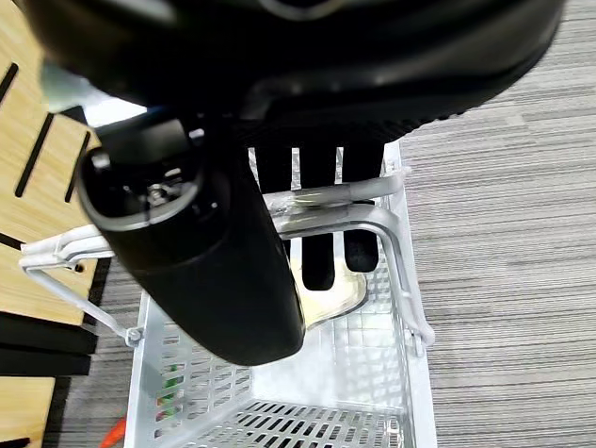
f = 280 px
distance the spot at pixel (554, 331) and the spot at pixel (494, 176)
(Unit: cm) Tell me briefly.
Looks like 36.4 centimetres.

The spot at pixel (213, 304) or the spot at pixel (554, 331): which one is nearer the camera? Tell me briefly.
Closer: the spot at pixel (213, 304)

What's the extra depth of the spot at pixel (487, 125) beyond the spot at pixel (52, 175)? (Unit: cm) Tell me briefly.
Around 19.5 centimetres deeper.

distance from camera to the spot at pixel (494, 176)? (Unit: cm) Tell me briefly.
About 70.8 centimetres from the camera.

